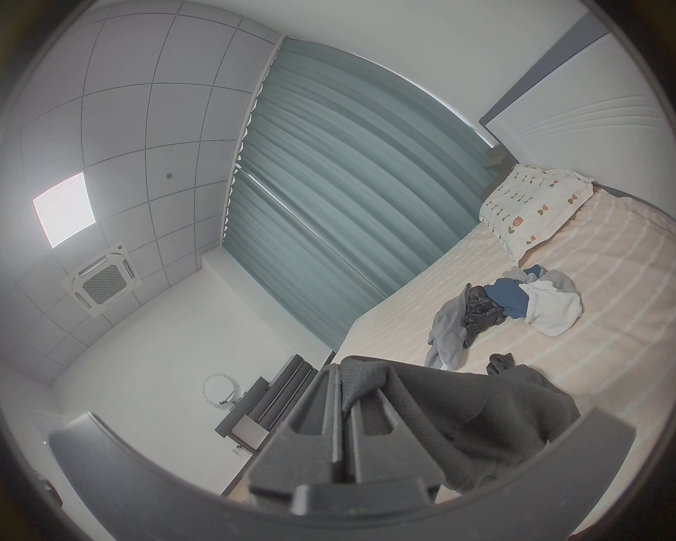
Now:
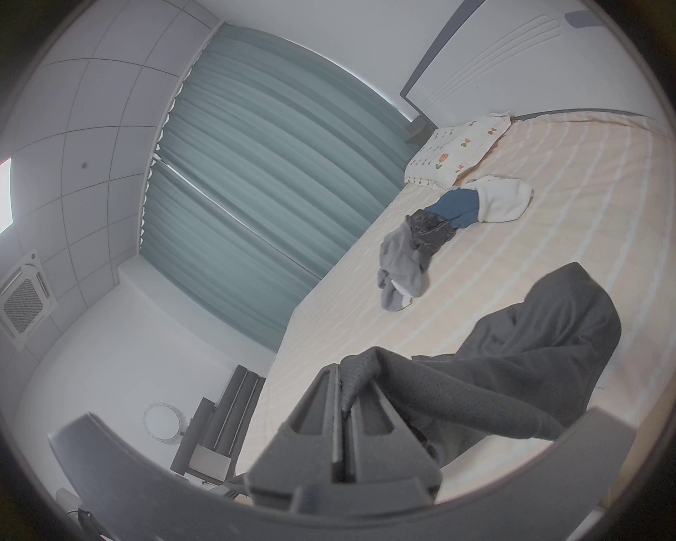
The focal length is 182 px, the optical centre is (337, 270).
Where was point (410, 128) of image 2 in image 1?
[490, 153]
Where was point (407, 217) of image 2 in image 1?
[467, 287]
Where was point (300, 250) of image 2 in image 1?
[368, 266]
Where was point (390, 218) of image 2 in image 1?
[457, 261]
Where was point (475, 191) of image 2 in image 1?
[527, 296]
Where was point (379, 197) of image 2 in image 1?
[452, 224]
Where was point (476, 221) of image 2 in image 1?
[524, 320]
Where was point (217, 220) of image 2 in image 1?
[294, 229]
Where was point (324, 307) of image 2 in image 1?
[382, 334]
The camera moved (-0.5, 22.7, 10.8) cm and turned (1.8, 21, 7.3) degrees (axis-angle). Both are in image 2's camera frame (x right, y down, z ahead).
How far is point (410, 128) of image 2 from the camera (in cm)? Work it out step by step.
Same point in image 1: (490, 153)
Lens distortion: too large to triangulate
Estimated depth ~ 119.6 cm
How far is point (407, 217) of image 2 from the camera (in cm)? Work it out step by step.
Same point in image 1: (467, 287)
Lens distortion: too large to triangulate
Estimated depth ~ 62.3 cm
